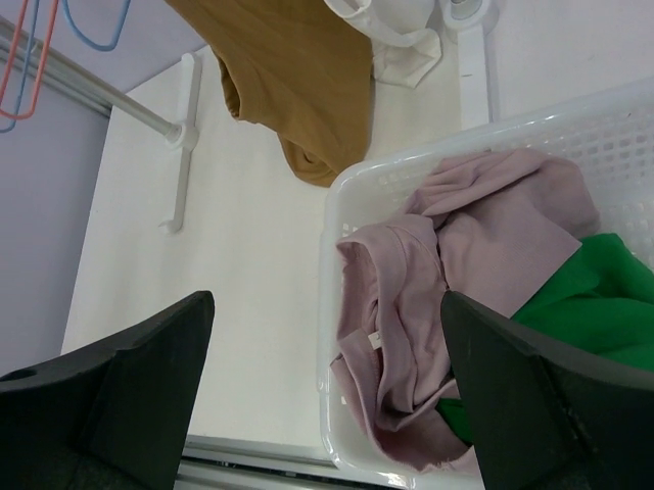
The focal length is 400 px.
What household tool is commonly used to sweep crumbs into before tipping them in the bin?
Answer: A dustpan
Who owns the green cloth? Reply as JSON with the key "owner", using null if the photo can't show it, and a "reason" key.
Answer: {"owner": null, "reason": "The photo can't show who owns the green cloth."}
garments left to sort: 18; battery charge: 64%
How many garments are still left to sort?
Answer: 18 garments
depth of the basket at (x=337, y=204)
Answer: Somewhere near 37.4 cm.
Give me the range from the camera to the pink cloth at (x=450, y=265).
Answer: Around 30.3 cm.
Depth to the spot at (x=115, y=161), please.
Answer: That's 85.4 cm.
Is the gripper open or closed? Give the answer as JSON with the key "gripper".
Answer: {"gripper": "open"}
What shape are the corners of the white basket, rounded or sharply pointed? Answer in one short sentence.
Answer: The basket's corners are rounded.
